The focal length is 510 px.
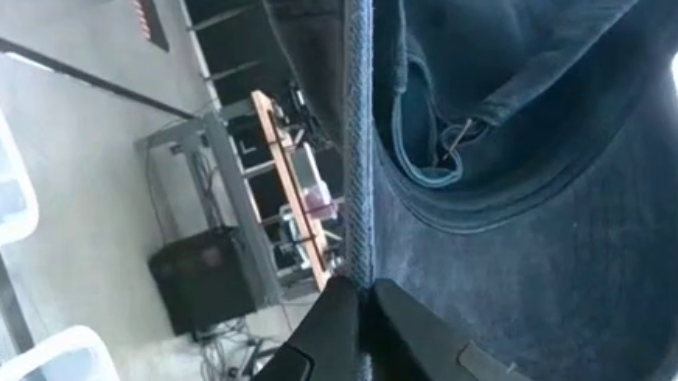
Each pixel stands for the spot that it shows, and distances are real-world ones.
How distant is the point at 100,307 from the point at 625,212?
2.23 meters

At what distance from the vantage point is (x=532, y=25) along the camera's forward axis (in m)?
0.19

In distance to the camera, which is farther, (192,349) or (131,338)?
(192,349)

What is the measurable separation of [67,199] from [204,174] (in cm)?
99.0

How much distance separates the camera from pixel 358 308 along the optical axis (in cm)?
9.0

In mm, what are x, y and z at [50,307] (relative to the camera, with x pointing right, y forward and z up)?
(-1052, 1770, -425)

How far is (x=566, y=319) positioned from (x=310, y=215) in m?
2.94

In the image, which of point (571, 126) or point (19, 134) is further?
point (19, 134)

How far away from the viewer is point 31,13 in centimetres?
223.5

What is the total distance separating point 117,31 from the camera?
3.07 metres

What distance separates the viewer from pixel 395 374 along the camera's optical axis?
7.9cm

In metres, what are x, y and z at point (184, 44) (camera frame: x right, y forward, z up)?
(-1.249, 4.086, 1.173)

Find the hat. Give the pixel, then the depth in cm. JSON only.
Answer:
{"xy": [559, 176], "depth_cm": 18.3}

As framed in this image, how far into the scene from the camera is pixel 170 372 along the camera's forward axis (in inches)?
97.01

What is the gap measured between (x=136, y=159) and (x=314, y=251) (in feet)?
3.84

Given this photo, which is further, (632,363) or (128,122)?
(128,122)

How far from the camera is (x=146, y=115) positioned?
3127mm

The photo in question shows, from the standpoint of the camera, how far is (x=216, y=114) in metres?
2.89
